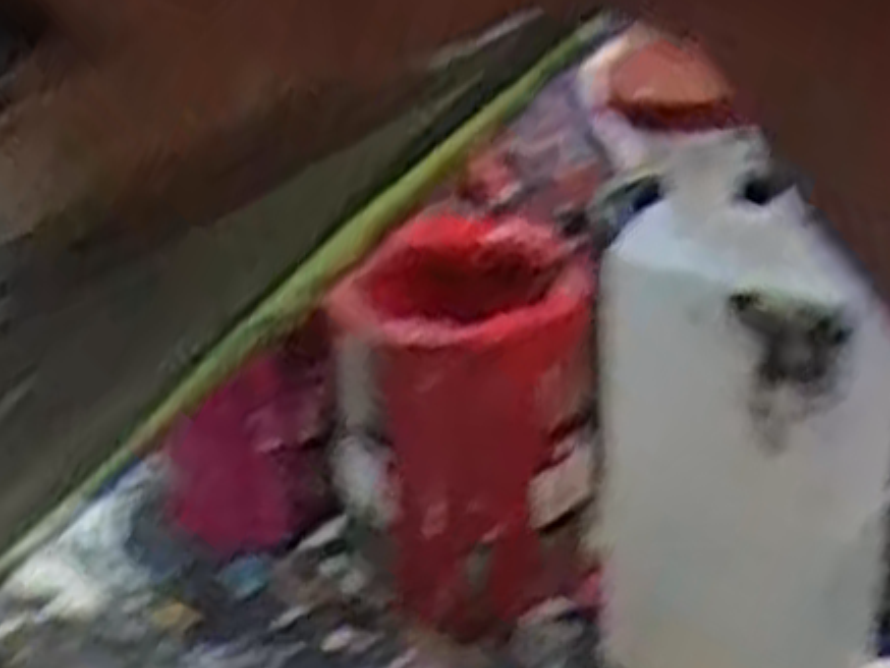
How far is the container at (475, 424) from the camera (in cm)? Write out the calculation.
Endpoints: (459, 209), (459, 640)
Physical size ≈ 18.5 cm
Apparent size = 640 − 209 = 431 px
Focal length ≈ 1600 px
Distance = focal length × physical size ÷ apparent size = 1600 × 18.5 ÷ 431 = 68.7 cm
